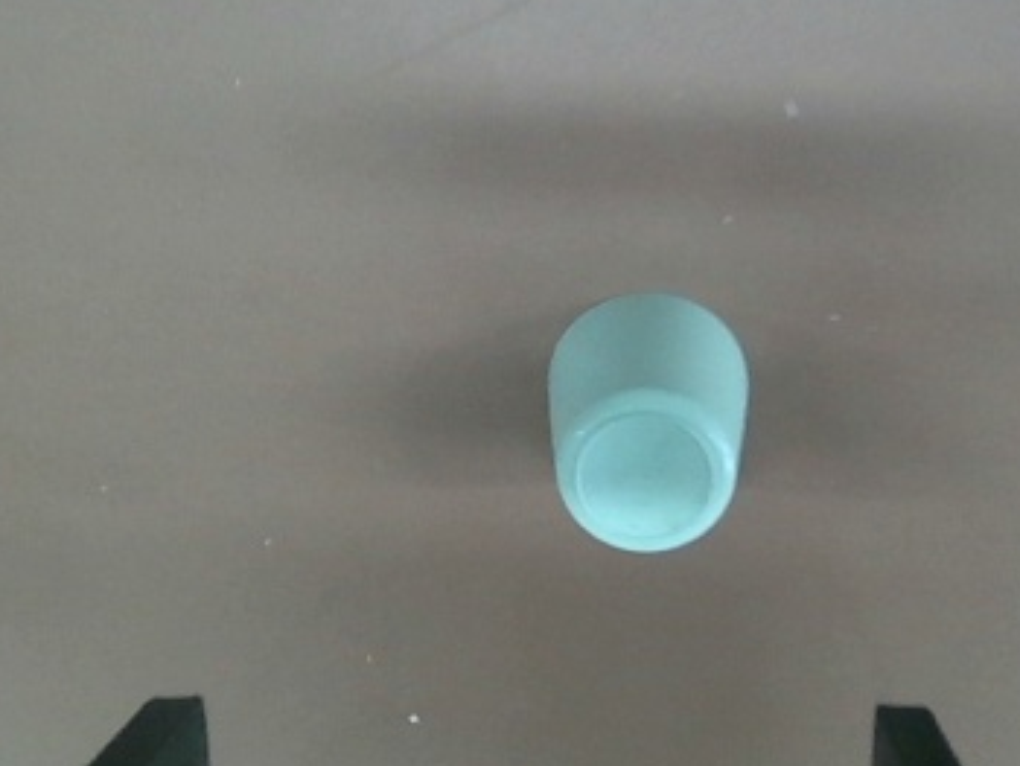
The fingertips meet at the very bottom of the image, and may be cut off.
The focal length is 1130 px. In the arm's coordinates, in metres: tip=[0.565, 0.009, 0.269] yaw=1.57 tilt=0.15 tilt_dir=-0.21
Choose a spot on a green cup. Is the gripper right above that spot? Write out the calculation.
Green cup: at (648, 420)
Where the gripper would land: (613, 294)
Gap right in the image: about 0.013 m
Gap up in the image: about -0.020 m
Image right, in the arm's axes = (cos(yaw), sin(yaw)) = (cos(1.57), sin(1.57)) = (0.001, 1.000)
Image up, in the arm's axes = (-sin(yaw), cos(yaw)) = (-1.000, 0.001)
Move = gap right * image right + gap up * image up = 0.013 * (0.001, 1.000) + (-0.020) * (-1.000, 0.001) = (0.020, 0.013) m
New position = tip + move = (0.565, 0.009) + (0.020, 0.013) = (0.585, 0.022) m
Distance to move = sqrt(0.020^2 + 0.013^2) = 0.024 m
Lined up (within 0.02 m)? 0.024 >= 0.02, so no
